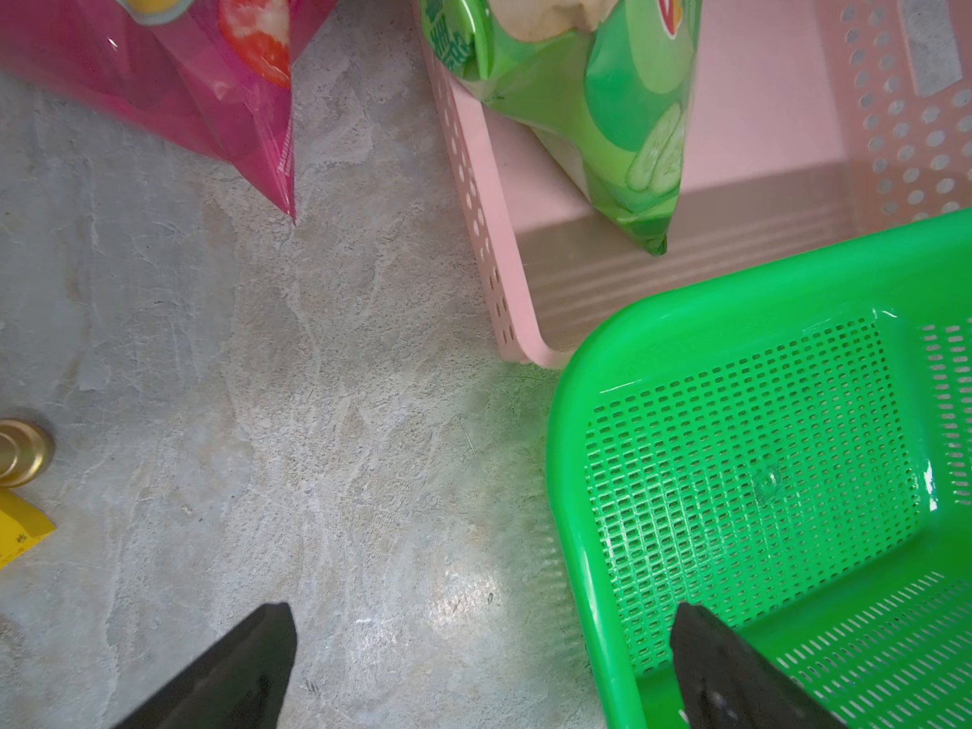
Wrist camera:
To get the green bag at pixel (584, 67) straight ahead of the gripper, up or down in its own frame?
up
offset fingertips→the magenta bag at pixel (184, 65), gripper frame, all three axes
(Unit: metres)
left by 0.105, up by 0.115 and forward by 0.111
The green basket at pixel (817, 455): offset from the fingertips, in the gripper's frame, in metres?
right by 0.241, down by 0.093 and forward by 0.182
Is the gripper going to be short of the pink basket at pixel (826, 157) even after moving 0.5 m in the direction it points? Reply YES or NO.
NO.
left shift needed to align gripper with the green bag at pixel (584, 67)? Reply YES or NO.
NO.
